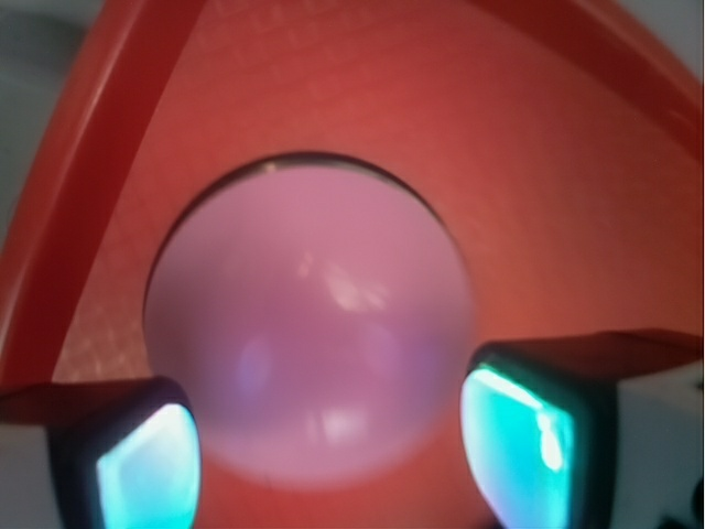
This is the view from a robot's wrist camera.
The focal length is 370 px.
The estimated depth of the surface at (35, 359) from the camera is 9.6 cm.
The depth of the surface at (198, 509) is 11.1 cm.
The camera is separated from the surface at (447, 203) by 10.9 cm.
From the viewpoint of this photo, the surface at (273, 120) is 10.3 cm away.
The distance between the lens and the surface at (665, 25) is 9.4 cm.
Straight-line distance, the surface at (198, 509) to the surface at (111, 197): 9.9 cm.
The surface at (111, 197) appears at a camera distance of 9.9 cm.
